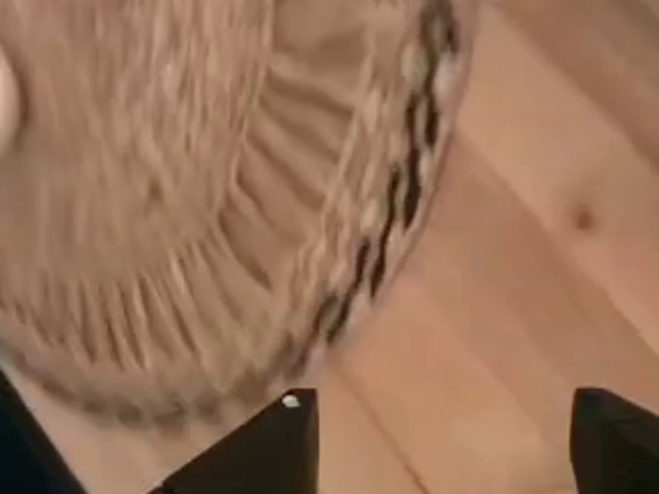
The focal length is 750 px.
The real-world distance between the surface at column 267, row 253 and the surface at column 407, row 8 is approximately 9.1cm.
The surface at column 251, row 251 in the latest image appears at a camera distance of 25.5cm.
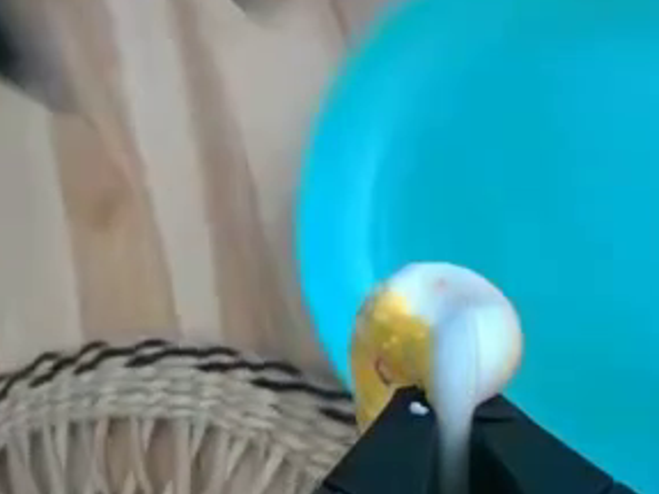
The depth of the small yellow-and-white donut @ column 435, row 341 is 10.7cm.
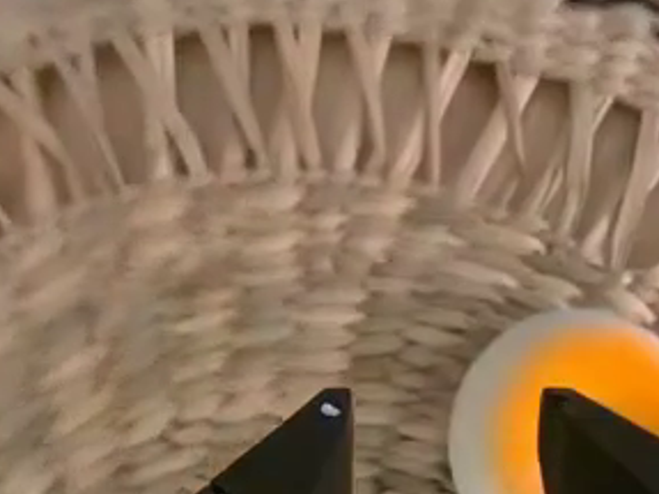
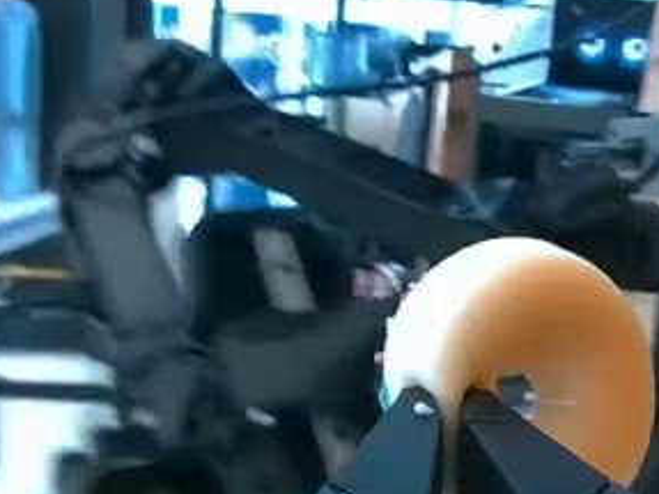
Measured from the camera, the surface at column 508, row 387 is 10.5cm away.
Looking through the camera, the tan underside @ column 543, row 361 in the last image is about 10.6cm away.
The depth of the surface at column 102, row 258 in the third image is 15.6cm.
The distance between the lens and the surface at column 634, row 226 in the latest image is 41.9cm.
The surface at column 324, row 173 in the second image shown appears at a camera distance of 26.0cm.
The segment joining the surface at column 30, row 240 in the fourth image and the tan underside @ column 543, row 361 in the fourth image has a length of 360.8cm.
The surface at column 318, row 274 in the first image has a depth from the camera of 23.9cm.
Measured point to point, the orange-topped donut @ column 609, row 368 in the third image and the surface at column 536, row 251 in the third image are 3.3cm apart.
